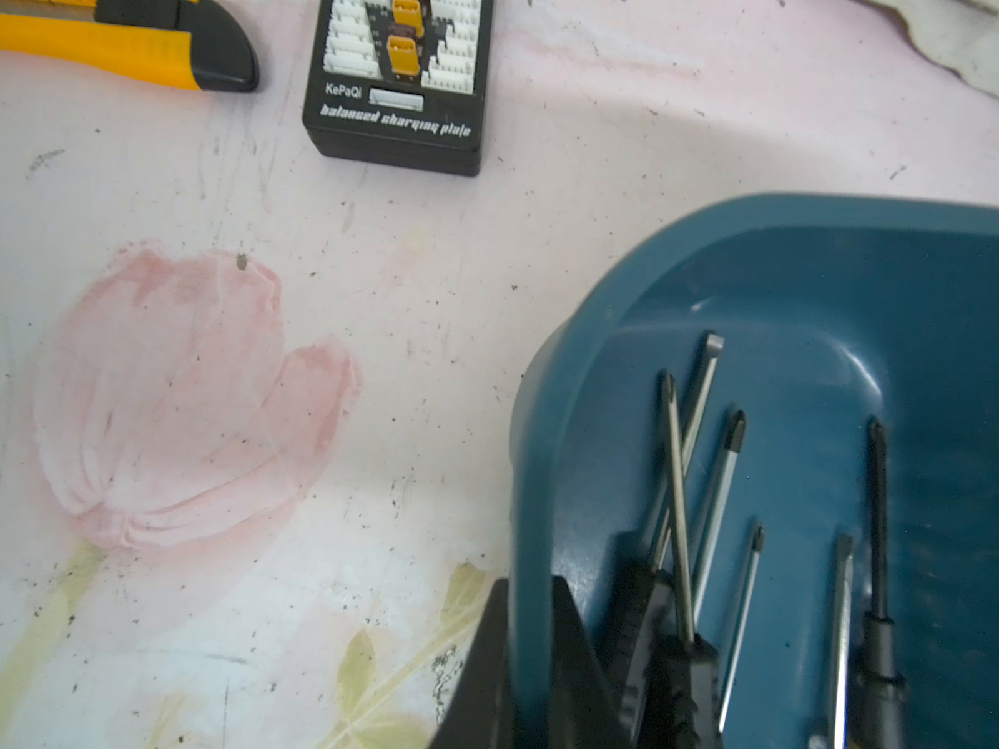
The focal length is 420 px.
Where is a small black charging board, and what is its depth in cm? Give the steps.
Pixel: (395, 85)
Opposite edges: (309, 73), (486, 89)
Apparent size = sqrt((486 - 309)**2 + (89 - 73)**2) = 178 px
True size ~ 6.7 cm
Depth = focal length * true size / apparent size = 420 * 6.7 / 178 = 15.8 cm
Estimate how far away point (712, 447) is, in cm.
15.0
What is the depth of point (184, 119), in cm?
17.0
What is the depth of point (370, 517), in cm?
15.7
